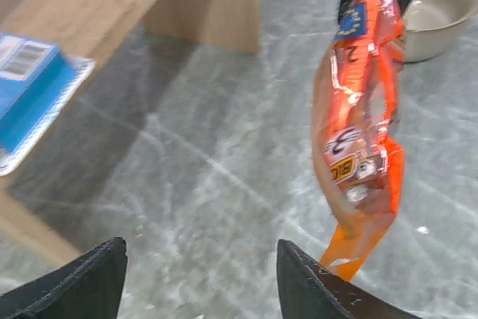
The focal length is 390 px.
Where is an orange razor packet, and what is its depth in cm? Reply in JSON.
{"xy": [359, 160], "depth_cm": 13.5}
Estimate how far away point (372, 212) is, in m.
0.130
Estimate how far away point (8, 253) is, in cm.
46.4
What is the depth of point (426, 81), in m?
0.486
